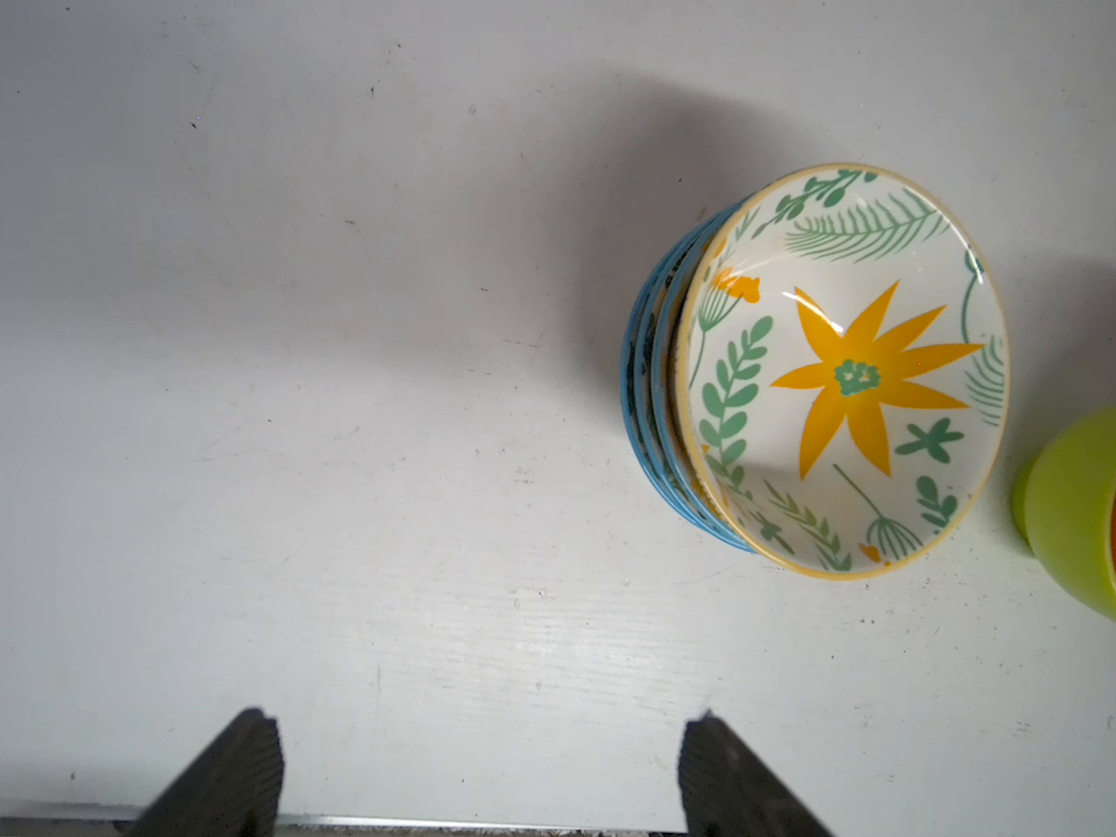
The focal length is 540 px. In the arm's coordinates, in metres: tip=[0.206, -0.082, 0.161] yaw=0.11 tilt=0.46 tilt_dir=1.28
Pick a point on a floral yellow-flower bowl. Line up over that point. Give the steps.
Floral yellow-flower bowl: at (845, 367)
Going straight down, the gripper lands at: (421, 535)
Error right in the picture ≈ 0.163 m
Error up in the picture ≈ 0.067 m
Picture right, in the arm's axes = (cos(yaw), sin(yaw)) = (cos(0.11), sin(0.11)) = (0.994, 0.110)
Picture up, in the arm's axes = (-sin(yaw), cos(yaw)) = (-0.110, 0.994)
Move = error right × picture right + error up × picture up = 0.163 × (0.994, 0.110) + 0.067 × (-0.110, 0.994) = (0.155, 0.085) m
New position = tip + move = (0.206, -0.082) + (0.155, 0.085) = (0.361, 0.003) m
Length of the move = √(0.155² + 0.085²) = 0.177 m
Already lined up (within 0.02 m)? 0.177 ≥ 0.02, so no
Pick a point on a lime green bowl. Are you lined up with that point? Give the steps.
Lime green bowl: at (1071, 502)
Going straight down, the gripper lands at: (421, 535)
Error right in the picture ≈ 0.305 m
Error up in the picture ≈ 0.010 m
Picture right, in the arm's axes = (cos(yaw), sin(yaw)) = (cos(0.11), sin(0.11)) = (0.994, 0.110)
Picture up, in the arm's axes = (-sin(yaw), cos(yaw)) = (-0.110, 0.994)
Move = error right × picture right + error up × picture up = 0.305 × (0.994, 0.110) + 0.010 × (-0.110, 0.994) = (0.302, 0.043) m
New position = tip + move = (0.206, -0.082) + (0.302, 0.043) = (0.508, -0.039) m
Length of the move = √(0.302² + 0.043²) = 0.305 m
Lined up (within 0.02 m)? 0.305 ≥ 0.02, so no
